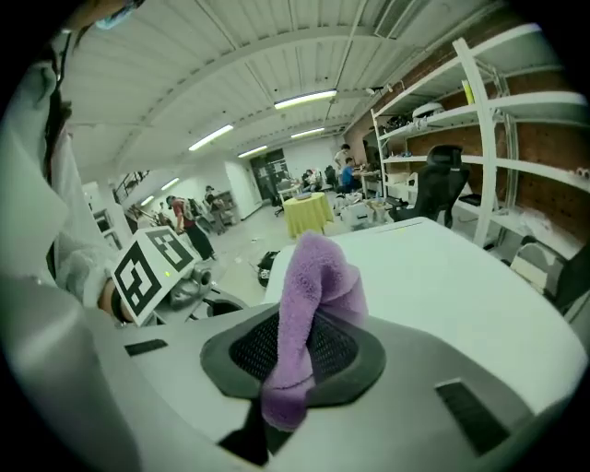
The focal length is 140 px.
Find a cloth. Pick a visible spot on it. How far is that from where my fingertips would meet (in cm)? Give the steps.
Where the fingertips would meet: at (288, 299), depth ~ 10.7 cm
Cloth: at (310, 214), depth ~ 179.8 cm
Forward = object depth - fingertip depth = 179.8 - 10.7 = 169.1 cm
Right of the fingertips ~ 18.2 cm
Down from the fingertips ~ -31.3 cm
Distance = sqrt(forward**2 + right**2 + down**2) = sqrt(169.1**2 + 18.2**2 + (-31.3)**2) = 172.9 cm
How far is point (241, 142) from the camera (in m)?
4.37
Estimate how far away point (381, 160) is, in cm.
221.2
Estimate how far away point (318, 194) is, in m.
1.95
